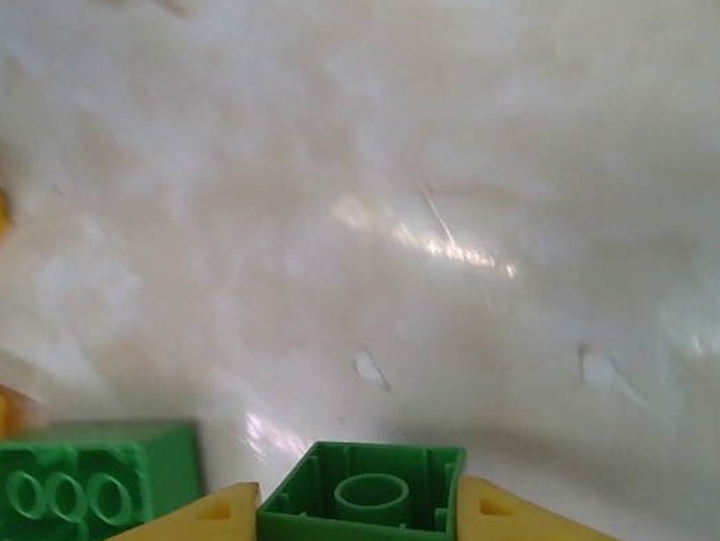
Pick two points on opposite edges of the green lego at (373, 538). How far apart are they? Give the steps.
Actual size ≈ 2.6 cm
Edges: (258, 538), (456, 538)
Size in pixels = 456 − 258 = 198 px
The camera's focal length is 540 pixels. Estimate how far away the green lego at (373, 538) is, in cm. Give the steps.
Distance from the camera = focal length × actual size ÷ size in pixels = 540 × 2.6 ÷ 198 = 7.1 cm
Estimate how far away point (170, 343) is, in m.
0.16
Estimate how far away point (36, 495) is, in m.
0.15
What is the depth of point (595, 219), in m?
0.11
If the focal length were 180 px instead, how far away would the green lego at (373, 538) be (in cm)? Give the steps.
Distance from the camera = focal length × actual size ÷ size in pixels = 180 × 2.6 ÷ 198 = 2.4 cm
